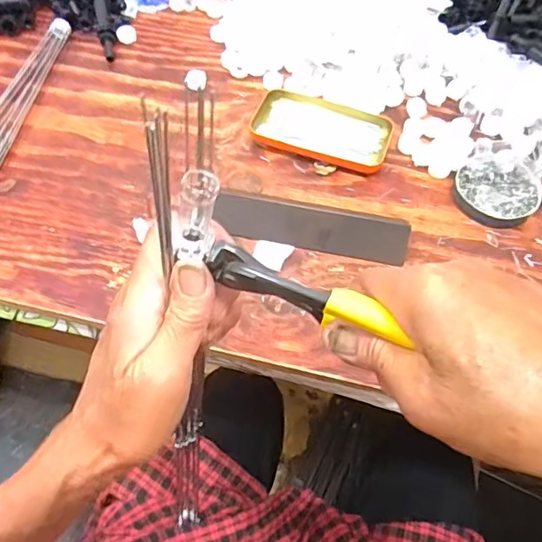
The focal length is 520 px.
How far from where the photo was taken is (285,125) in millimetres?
564

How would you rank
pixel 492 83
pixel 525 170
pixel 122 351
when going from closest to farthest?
1. pixel 122 351
2. pixel 525 170
3. pixel 492 83

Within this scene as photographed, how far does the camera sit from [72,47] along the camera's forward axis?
63.0 cm

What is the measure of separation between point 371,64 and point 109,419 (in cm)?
51.7

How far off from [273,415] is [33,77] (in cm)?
50.5

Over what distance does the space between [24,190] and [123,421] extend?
36.7 cm

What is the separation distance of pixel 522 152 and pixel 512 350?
1.414 feet

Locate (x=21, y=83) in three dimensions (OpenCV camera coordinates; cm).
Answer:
(-28.2, -21.2, 58.4)

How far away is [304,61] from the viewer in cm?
61.6

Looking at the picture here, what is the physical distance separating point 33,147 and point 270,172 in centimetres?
25.3

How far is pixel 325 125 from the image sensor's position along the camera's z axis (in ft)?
1.850

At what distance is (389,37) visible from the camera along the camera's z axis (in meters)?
0.622

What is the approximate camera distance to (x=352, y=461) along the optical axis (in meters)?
1.049

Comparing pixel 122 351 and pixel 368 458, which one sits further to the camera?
pixel 368 458

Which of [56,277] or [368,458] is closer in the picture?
[56,277]

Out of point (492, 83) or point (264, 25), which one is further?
point (264, 25)

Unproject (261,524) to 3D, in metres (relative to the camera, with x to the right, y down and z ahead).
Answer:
(-0.010, 0.253, 0.516)

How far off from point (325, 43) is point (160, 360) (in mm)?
513

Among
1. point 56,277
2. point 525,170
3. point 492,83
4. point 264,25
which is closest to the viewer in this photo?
point 56,277

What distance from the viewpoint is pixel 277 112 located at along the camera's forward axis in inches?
22.40

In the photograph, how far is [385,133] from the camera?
55.4cm

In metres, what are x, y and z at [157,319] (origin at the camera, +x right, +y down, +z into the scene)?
(-0.055, 0.023, 0.251)

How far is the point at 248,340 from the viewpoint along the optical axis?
44.2 centimetres
